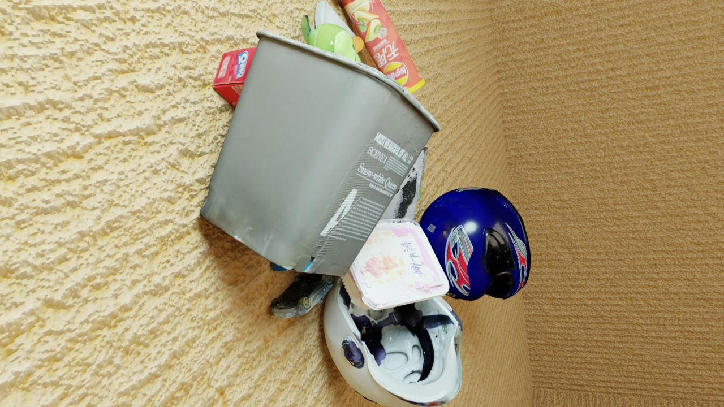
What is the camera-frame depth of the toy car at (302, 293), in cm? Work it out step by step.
Opposite edges: (280, 318), (325, 275)
Actual size across the line of sight: about 9.1 cm
Size in pixels = sqrt((325 - 280)^2 + (318 - 275)^2) = 62 px
Focal length: about 520 px
Distance from the camera = focal length * actual size / size in pixels = 520 * 9.1 / 62 = 76.3 cm
